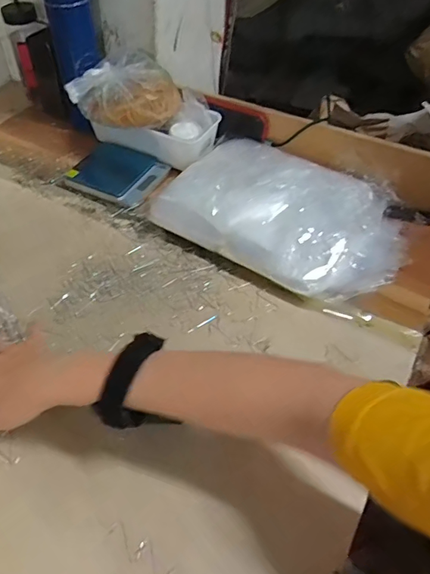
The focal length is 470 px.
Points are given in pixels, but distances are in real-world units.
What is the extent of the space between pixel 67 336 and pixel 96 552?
0.721ft

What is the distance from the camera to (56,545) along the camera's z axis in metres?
0.38

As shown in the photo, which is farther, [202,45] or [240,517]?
[202,45]

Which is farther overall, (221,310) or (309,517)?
(221,310)

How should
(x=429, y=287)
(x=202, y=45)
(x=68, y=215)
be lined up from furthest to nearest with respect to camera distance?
(x=202, y=45) → (x=68, y=215) → (x=429, y=287)

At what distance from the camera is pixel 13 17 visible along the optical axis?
0.68 meters

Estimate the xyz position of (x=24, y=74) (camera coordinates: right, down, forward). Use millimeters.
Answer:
(-317, -352, 761)

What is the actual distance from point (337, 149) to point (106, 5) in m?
0.40

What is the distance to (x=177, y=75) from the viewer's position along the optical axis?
762mm

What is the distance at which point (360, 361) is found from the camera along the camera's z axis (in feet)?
1.68

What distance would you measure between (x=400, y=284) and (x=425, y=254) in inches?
2.01

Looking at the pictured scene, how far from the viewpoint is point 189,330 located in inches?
20.51

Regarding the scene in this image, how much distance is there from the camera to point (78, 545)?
1.240 ft

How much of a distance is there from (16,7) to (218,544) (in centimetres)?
73.5

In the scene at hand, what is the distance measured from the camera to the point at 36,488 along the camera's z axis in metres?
0.41

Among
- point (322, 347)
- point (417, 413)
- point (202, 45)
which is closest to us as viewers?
point (417, 413)

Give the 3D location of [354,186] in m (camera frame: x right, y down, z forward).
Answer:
(0.175, -0.126, 0.606)

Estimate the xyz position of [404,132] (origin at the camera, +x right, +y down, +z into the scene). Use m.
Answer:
(0.386, -0.316, 0.991)

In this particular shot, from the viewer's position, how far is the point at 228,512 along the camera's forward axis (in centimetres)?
39.5

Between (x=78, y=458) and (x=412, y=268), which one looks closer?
(x=78, y=458)

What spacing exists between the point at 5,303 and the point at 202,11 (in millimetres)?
561

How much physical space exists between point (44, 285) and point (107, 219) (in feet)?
0.45

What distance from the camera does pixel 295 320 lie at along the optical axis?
1.742 ft
